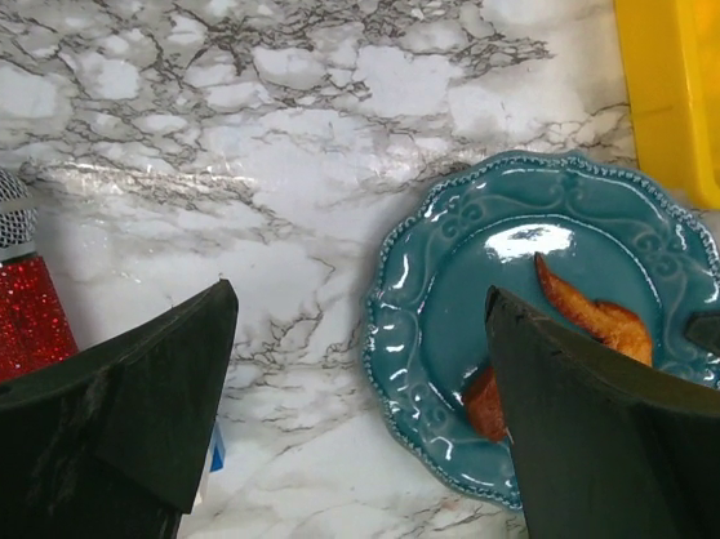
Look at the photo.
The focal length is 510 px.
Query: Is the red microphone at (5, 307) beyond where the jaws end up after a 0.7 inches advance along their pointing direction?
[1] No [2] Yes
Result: 2
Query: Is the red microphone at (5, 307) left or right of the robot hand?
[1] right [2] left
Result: 2
